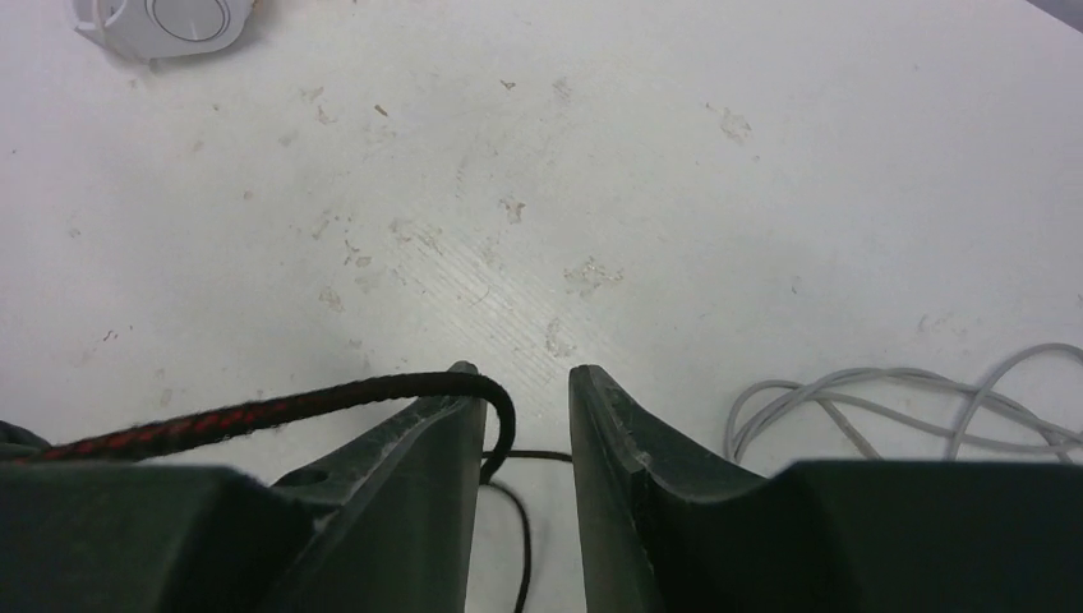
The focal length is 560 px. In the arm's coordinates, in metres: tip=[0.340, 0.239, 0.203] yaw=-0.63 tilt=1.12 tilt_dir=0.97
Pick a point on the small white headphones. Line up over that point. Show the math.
Small white headphones: at (144, 28)
Going straight down, the gripper lands at: (552, 414)
Gap right in the image ~ -0.272 m
Gap up in the image ~ 0.256 m
Image right, in the arm's axes = (cos(yaw), sin(yaw)) = (cos(-0.63), sin(-0.63)) = (0.808, -0.589)
Image up, in the arm's axes = (-sin(yaw), cos(yaw)) = (0.589, 0.808)
Move = gap right * image right + gap up * image up = -0.272 * (0.808, -0.589) + 0.256 * (0.589, 0.808) = (-0.069, 0.367) m
New position = tip + move = (0.340, 0.239) + (-0.069, 0.367) = (0.271, 0.606) m
Length of the move = sqrt((-0.069)**2 + 0.367**2) = 0.373 m
Lined up to begin with (within 0.02 m)? 0.373 >= 0.02, so no
